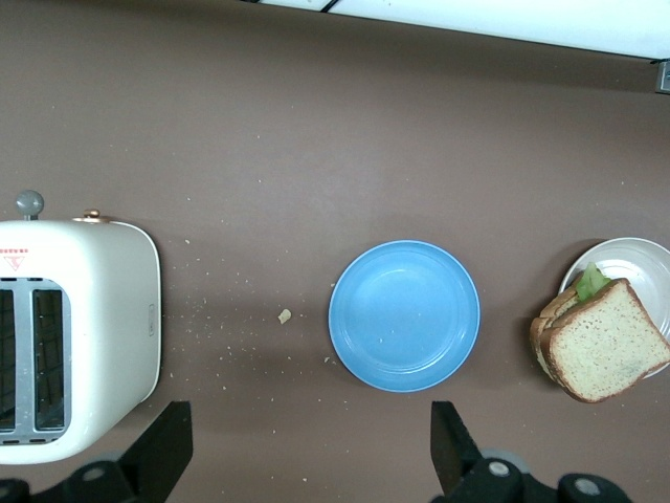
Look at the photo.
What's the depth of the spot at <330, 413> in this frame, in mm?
about 545 mm
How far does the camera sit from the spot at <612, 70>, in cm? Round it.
about 55 cm
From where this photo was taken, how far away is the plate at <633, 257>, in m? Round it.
about 0.55 m
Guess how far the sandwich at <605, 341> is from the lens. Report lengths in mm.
about 484 mm
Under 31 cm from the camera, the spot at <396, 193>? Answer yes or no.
no
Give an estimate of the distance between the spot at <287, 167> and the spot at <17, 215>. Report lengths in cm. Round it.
about 34 cm
